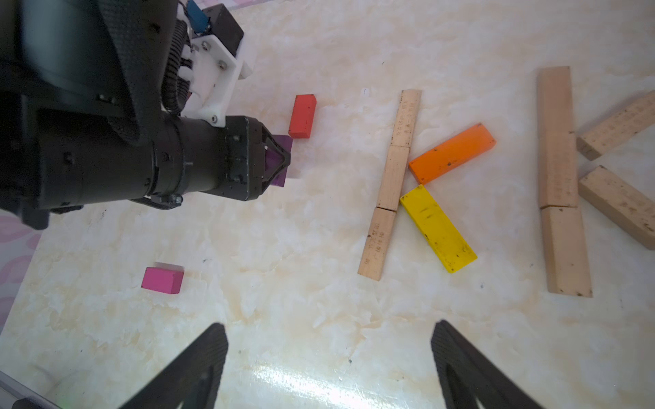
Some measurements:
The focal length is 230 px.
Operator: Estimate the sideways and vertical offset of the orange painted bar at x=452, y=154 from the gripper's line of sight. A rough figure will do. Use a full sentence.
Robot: Aiming the tool tip at the orange painted bar at x=452, y=154 without moving forward requires 144 millimetres right and 19 millimetres up.
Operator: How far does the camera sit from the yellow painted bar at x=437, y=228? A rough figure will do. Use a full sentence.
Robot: Seen from the camera, the yellow painted bar at x=437, y=228 lies at a depth of 247 millimetres.
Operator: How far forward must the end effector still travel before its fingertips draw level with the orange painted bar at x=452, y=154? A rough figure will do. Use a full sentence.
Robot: Along the tool axis, the orange painted bar at x=452, y=154 sits beyond the tool tip by 197 millimetres.
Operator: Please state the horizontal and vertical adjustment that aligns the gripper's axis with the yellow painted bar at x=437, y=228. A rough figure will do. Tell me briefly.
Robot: Shift 120 millimetres right and 44 millimetres down.
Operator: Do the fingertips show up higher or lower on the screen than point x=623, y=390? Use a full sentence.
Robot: In the shot, the fingertips appear higher than point x=623, y=390.
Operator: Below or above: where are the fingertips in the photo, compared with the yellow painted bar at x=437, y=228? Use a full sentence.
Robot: The fingertips appear below the yellow painted bar at x=437, y=228 in the photo.
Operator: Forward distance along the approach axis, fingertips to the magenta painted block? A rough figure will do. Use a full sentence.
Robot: For the fingertips to be even with the magenta painted block, the arm must advance 189 millimetres.
